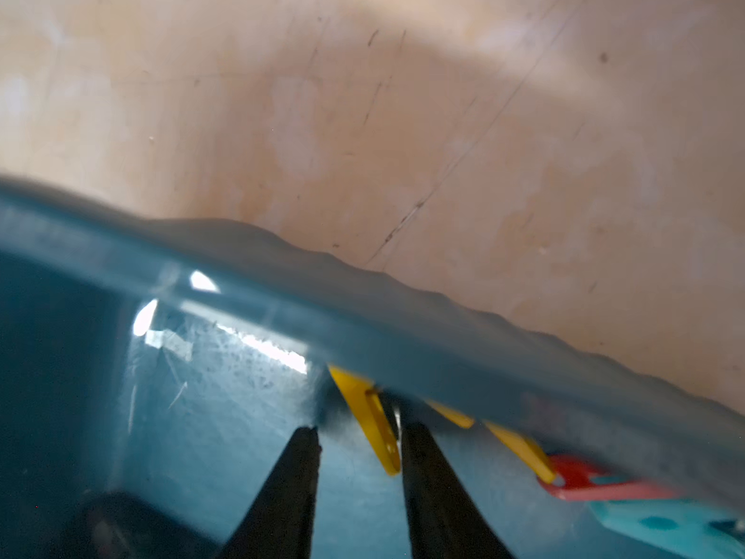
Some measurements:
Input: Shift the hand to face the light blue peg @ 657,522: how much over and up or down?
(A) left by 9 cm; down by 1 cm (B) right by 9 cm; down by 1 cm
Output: B
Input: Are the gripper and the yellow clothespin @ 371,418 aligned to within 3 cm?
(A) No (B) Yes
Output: B
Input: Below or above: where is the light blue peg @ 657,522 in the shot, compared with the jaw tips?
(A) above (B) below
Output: B
